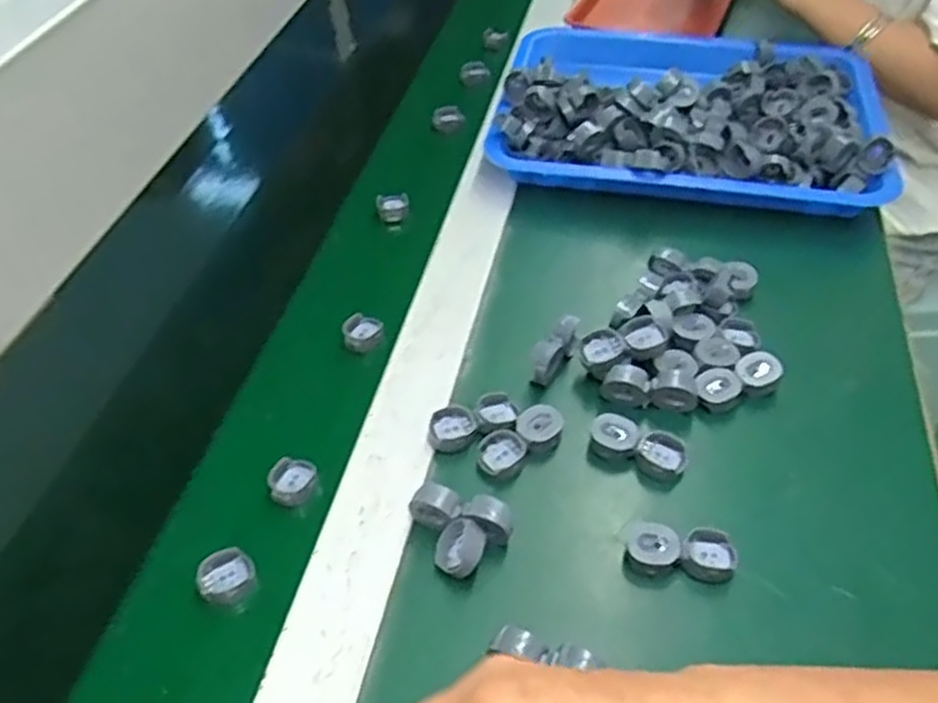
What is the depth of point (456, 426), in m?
0.49
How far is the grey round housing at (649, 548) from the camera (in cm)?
43.0
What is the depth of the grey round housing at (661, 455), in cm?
47.5
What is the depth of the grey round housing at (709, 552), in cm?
42.8
